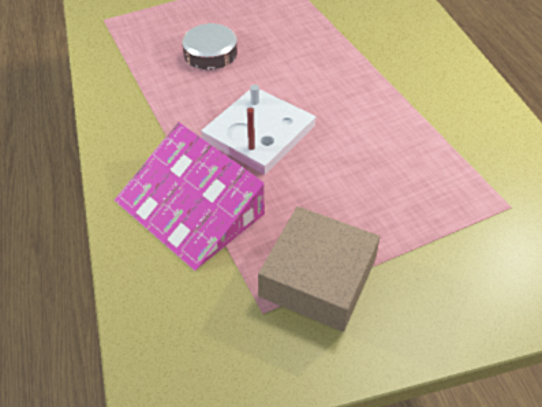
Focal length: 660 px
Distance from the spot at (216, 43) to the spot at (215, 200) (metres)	0.316
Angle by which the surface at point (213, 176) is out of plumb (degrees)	63
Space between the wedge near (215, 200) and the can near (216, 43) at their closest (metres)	0.175
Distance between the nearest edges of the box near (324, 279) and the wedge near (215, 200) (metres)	0.044
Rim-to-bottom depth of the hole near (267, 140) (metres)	0.016
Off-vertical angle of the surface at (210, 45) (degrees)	89
